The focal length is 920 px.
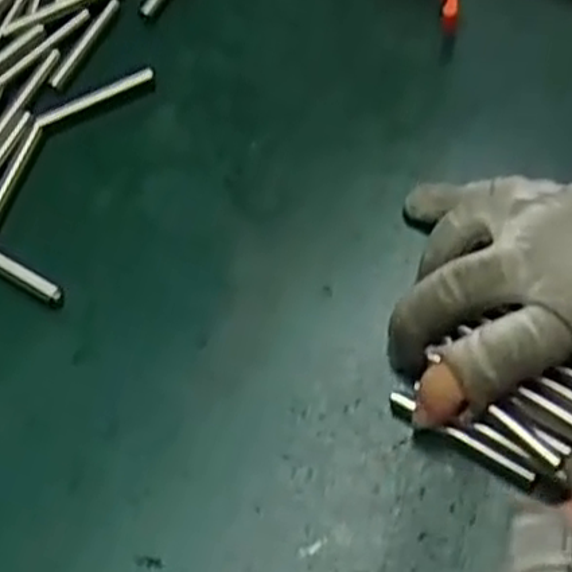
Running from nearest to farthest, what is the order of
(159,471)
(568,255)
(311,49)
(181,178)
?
(568,255) < (159,471) < (181,178) < (311,49)

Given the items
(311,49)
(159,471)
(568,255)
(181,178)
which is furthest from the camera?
(311,49)

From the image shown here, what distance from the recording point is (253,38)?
1.478 ft

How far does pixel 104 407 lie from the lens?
1.173 feet

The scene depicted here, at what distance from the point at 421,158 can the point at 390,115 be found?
0.028 meters

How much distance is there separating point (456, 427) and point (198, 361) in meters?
0.102

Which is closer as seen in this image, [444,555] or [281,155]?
[444,555]

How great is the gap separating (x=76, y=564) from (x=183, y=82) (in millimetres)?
226

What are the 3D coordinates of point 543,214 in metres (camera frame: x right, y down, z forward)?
(0.093, -0.026, 0.329)

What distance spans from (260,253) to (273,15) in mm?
138

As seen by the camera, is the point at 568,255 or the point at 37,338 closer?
the point at 568,255

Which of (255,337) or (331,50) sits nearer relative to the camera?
(255,337)

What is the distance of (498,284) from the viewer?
0.316 metres

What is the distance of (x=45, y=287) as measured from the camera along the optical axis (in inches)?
15.02

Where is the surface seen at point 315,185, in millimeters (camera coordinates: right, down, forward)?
(13, -44, 401)

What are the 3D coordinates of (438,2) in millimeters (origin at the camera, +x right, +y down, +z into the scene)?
(72, -135, 432)

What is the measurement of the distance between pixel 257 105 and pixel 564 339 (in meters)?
0.195

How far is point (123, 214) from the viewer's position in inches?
15.84

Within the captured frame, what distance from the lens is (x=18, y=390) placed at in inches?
14.25

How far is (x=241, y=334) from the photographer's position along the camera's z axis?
1.193 feet

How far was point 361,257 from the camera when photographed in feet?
1.250

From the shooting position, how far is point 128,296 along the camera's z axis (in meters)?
0.378

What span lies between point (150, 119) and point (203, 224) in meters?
0.068
